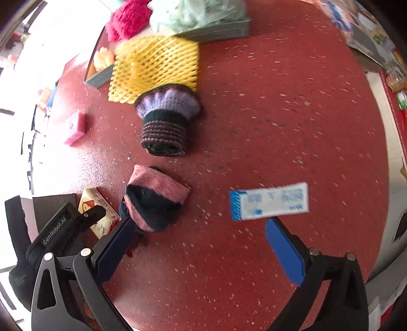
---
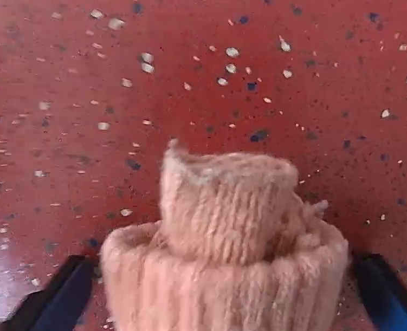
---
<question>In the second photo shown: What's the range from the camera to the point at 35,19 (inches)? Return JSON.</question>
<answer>{"value_in": 3.4}</answer>
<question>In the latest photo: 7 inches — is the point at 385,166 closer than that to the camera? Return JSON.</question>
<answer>{"value": true}</answer>
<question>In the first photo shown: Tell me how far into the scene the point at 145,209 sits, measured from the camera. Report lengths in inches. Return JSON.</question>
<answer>{"value_in": 5.7}</answer>
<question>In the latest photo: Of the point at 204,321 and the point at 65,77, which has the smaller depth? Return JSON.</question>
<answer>{"value": "point at 204,321"}</answer>
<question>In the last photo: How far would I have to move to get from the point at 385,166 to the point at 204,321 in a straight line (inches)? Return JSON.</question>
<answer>{"value_in": 2.6}</answer>
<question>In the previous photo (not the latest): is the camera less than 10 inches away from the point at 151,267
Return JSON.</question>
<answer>{"value": true}</answer>
